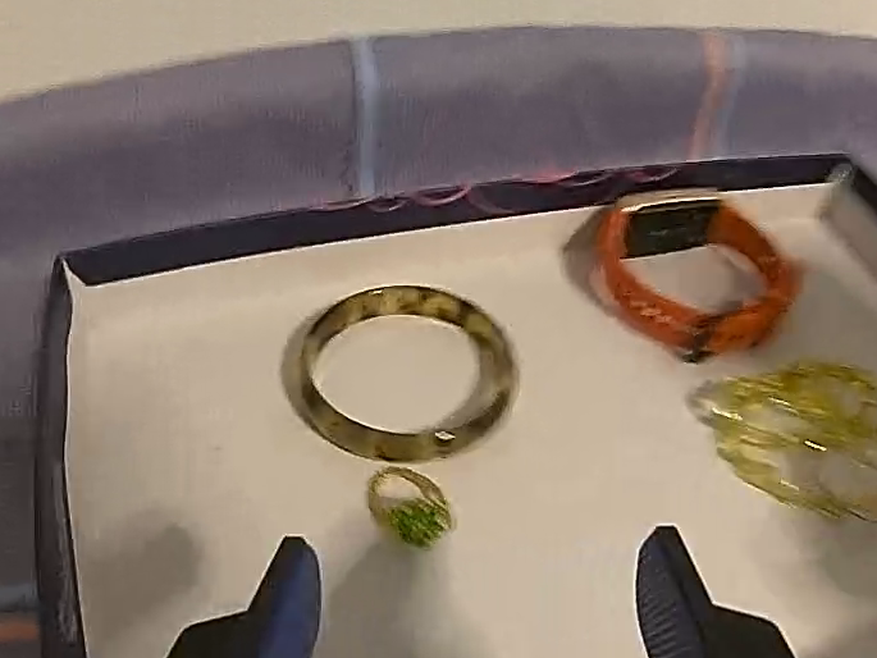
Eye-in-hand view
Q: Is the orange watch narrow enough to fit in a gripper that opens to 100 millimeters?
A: yep
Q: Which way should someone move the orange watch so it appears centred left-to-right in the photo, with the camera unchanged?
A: left
